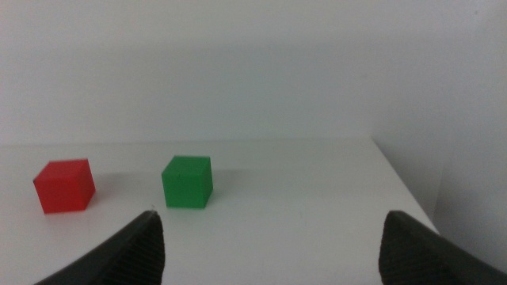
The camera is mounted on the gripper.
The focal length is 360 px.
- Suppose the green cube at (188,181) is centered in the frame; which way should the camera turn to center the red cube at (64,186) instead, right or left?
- left
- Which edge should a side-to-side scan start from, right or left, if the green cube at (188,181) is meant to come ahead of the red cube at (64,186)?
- right
